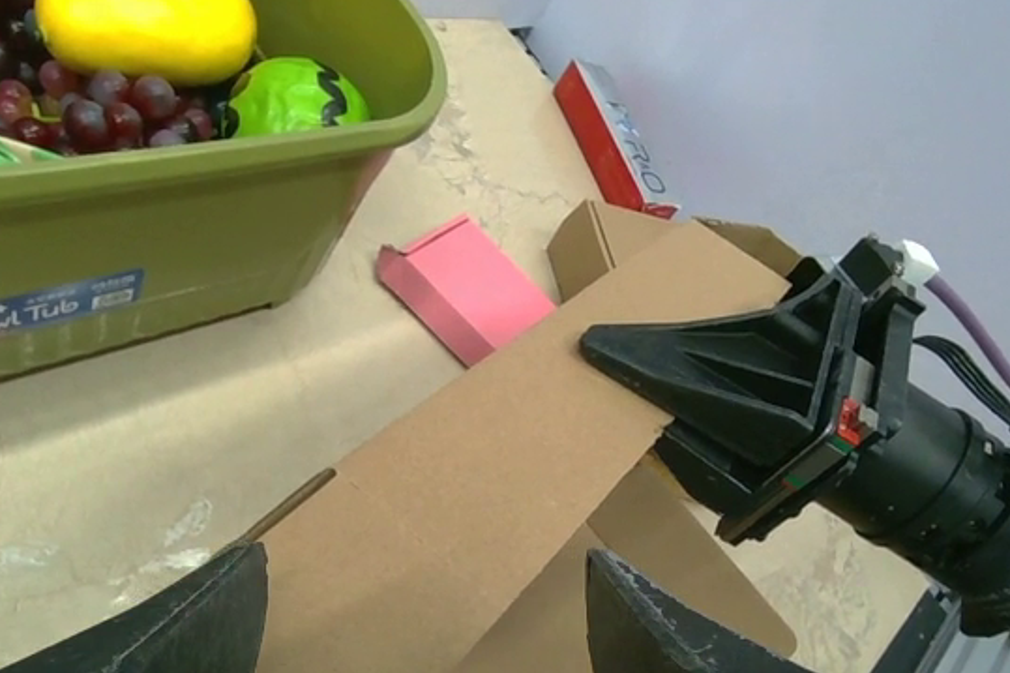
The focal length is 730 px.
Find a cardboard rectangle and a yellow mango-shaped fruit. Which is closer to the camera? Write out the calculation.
Cardboard rectangle: pixel (437, 522), depth ≈ 19.6 cm
Yellow mango-shaped fruit: pixel (186, 34), depth ≈ 38.1 cm
Depths: 19.6 < 38.1
Answer: cardboard rectangle
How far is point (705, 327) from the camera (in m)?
0.266
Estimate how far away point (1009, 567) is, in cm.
25.8
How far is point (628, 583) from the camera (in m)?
0.120
